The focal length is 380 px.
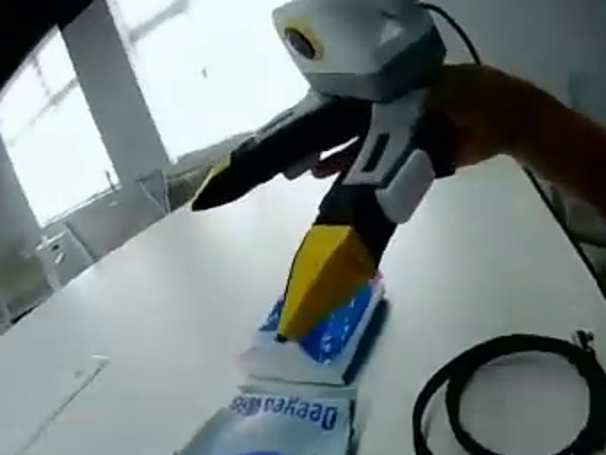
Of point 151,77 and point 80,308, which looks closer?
point 80,308

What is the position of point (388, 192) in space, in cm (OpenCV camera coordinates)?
(3.4, -1.4, 14.7)

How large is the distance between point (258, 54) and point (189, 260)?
1.982 meters

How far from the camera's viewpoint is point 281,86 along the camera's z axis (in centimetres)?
234.0

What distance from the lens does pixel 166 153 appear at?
2.769 m

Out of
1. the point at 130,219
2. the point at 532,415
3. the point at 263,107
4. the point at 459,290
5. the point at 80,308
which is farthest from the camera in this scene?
the point at 263,107

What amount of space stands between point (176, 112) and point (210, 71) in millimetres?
439

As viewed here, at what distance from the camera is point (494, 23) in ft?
5.480

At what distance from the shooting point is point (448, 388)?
0.227 m

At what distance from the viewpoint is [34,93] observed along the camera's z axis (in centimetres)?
297.6

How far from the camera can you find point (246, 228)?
0.800 metres

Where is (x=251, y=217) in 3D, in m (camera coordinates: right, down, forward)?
(-0.119, -0.024, 0.876)

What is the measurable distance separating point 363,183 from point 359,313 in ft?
0.614

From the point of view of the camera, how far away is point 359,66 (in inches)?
6.63

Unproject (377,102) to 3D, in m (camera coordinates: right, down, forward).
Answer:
(0.038, -0.066, 0.185)

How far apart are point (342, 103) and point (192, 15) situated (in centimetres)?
263.5

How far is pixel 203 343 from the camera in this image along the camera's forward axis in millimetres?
402

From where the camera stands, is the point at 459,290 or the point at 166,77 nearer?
the point at 459,290

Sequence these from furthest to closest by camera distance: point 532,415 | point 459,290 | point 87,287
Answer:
point 87,287
point 459,290
point 532,415

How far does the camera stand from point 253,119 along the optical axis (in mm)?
2512

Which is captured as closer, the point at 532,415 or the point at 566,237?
the point at 532,415

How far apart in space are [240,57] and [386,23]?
8.064 feet

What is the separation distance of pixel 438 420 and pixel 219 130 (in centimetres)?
263.3
